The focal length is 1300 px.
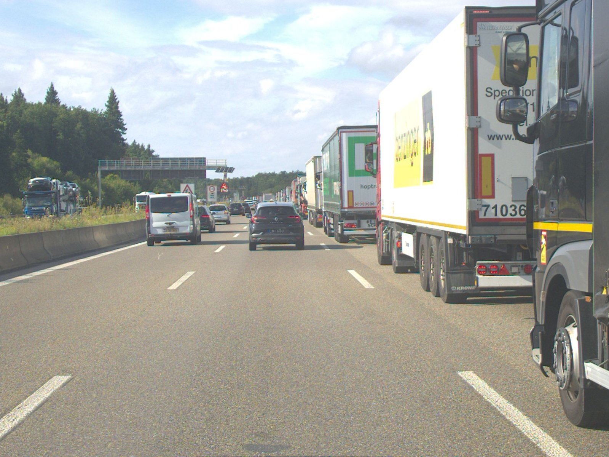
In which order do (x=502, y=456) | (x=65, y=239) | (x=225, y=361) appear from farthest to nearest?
(x=65, y=239) → (x=225, y=361) → (x=502, y=456)

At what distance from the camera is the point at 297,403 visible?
998 cm

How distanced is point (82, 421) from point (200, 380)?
7.31 ft

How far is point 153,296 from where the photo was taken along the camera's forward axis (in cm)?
2118

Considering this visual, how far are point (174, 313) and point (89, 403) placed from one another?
8.00 metres

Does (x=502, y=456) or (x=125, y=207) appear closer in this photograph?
(x=502, y=456)

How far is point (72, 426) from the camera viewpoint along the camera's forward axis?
891cm

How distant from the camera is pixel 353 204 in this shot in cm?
4419

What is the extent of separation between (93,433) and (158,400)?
5.00 ft

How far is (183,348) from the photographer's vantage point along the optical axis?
44.8 ft

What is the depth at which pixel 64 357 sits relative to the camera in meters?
13.0

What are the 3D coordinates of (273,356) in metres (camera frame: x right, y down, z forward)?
(-0.31, 1.26, 12.94)

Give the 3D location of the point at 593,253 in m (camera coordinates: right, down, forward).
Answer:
(1.79, 0.15, 8.10)

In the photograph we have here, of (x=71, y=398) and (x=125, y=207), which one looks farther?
(x=125, y=207)

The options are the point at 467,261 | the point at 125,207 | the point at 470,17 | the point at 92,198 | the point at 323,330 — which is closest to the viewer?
the point at 323,330

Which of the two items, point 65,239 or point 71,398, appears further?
point 65,239

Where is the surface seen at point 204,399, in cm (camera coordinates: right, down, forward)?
(-77, 131, 1010)

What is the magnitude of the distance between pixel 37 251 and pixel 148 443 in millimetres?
27999

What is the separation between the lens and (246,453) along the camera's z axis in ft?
26.3

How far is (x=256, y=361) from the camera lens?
12.5m

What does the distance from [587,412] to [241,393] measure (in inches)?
119

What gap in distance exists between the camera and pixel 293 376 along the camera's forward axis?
11501 millimetres

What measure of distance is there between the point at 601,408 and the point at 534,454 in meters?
0.57
